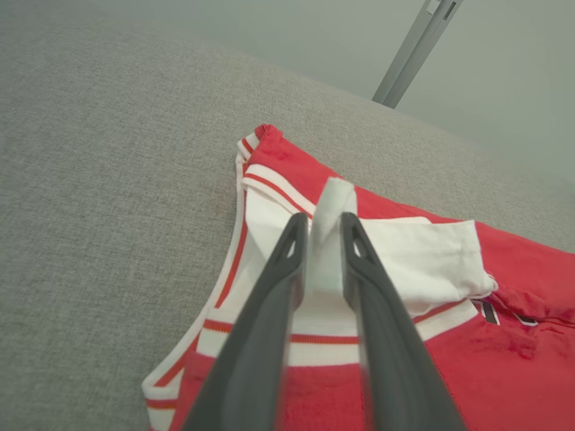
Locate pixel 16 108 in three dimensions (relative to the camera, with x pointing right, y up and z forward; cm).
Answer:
(-16.1, 6.4, 17.9)

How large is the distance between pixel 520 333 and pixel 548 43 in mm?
644

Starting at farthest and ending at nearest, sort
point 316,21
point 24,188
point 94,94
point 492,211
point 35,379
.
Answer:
1. point 316,21
2. point 492,211
3. point 94,94
4. point 24,188
5. point 35,379

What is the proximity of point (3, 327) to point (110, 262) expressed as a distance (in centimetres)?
4.3

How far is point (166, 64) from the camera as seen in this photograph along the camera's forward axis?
0.850 feet

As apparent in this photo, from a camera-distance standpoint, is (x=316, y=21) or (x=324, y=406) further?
(x=316, y=21)

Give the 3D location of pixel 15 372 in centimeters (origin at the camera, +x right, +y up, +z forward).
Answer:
(-9.9, -5.7, 11.1)

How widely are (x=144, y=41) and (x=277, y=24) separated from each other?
0.351 metres

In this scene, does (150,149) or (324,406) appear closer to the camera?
(324,406)

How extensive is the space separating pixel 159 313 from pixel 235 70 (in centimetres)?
24.6

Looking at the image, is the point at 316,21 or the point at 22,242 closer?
the point at 22,242

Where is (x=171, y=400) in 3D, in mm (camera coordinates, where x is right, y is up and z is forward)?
(-45, -72, 118)

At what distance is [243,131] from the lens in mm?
229

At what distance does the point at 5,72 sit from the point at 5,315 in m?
0.171

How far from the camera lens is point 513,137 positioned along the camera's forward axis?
66.5 cm

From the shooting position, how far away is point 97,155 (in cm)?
17.5

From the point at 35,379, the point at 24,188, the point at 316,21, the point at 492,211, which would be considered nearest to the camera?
the point at 35,379

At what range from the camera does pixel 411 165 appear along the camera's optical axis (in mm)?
281

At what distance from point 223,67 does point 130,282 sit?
23.2 cm

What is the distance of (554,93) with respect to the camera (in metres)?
0.575

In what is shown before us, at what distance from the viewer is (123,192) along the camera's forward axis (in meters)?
0.165

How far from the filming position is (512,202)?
30.9 centimetres

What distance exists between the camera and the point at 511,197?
31.6cm
